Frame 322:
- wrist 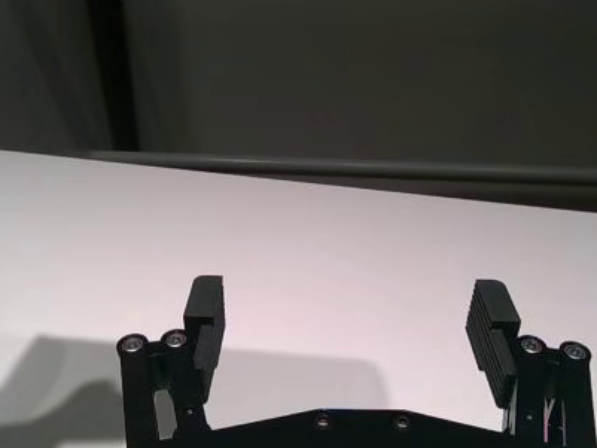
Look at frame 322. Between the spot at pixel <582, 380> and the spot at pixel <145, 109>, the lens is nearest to the spot at pixel <582, 380>.
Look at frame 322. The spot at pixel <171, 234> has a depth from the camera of 40.8 cm.
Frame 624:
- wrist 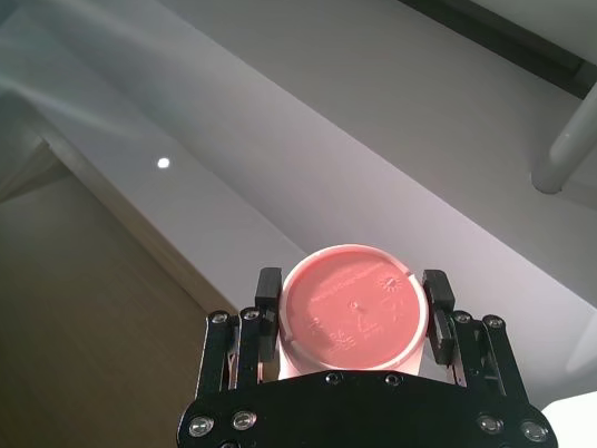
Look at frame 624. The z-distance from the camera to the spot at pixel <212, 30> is 88.7 cm.
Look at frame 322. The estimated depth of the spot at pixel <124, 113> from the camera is 101.0 cm.
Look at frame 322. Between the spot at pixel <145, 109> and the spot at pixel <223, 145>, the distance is 14.4 cm.
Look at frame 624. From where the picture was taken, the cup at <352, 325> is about 15.1 cm away.
